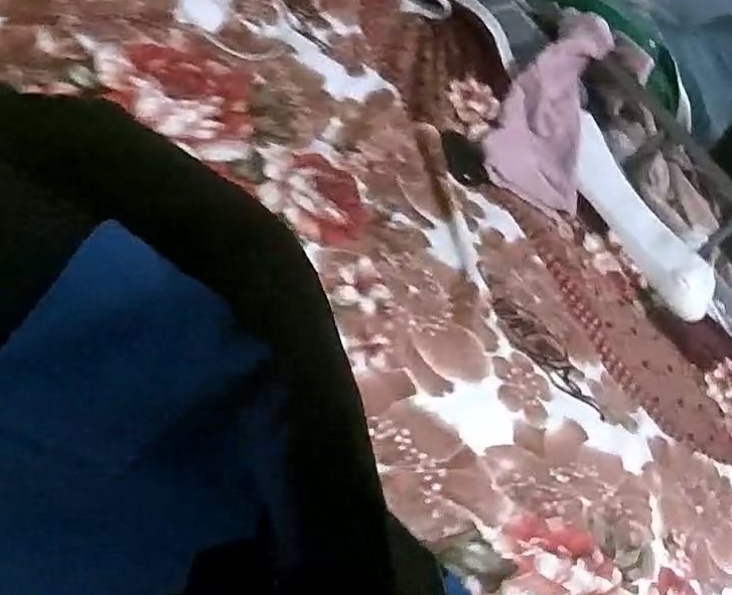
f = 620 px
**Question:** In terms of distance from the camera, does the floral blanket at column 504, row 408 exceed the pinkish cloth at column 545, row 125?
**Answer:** No

